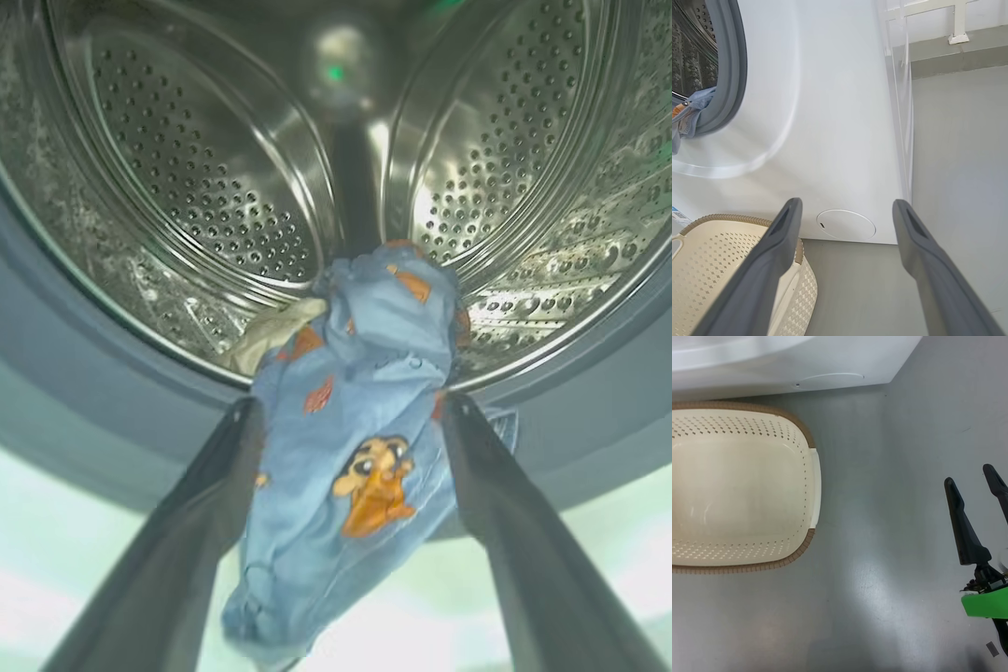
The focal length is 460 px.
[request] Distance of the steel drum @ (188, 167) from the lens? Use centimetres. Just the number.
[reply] 42.8
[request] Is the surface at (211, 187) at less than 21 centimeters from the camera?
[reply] no
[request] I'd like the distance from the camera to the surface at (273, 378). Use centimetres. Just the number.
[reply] 22.5
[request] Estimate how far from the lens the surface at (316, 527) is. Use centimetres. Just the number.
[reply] 15.1
